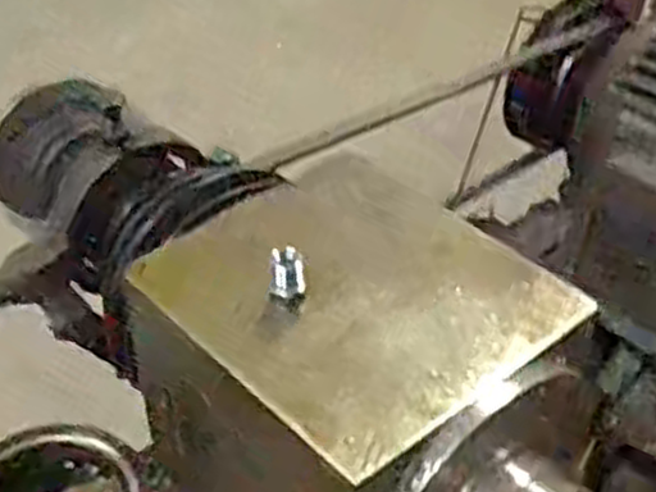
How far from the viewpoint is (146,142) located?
643mm

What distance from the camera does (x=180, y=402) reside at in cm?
67.2

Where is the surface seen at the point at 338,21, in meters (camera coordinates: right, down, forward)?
(0.011, -0.244, 1.103)

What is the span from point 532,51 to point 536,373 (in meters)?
0.410

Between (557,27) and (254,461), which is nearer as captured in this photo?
(254,461)

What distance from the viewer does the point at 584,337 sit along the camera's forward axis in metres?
0.709

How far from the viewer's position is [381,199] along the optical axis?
57.7cm

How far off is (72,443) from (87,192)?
0.196 meters

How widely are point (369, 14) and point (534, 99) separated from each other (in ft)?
1.147

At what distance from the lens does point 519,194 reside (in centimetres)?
79.6

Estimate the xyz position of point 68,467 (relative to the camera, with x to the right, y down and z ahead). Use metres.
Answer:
(-0.184, 0.156, 0.700)

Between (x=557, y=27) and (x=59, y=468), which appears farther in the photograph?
(x=557, y=27)

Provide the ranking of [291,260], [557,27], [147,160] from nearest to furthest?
[291,260], [147,160], [557,27]

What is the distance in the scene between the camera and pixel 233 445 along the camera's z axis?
66.3 centimetres

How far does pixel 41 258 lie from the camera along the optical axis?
0.619 meters

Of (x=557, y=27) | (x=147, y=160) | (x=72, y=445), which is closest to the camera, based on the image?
(x=147, y=160)

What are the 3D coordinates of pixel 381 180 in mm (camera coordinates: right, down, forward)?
(30, -37, 577)

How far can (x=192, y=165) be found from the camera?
66.2cm

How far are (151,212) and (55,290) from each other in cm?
8.0

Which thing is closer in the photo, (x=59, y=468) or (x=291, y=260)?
(x=291, y=260)

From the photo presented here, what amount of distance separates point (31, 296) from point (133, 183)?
97 mm

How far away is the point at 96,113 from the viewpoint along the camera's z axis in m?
0.619

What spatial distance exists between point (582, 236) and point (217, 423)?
0.917 feet
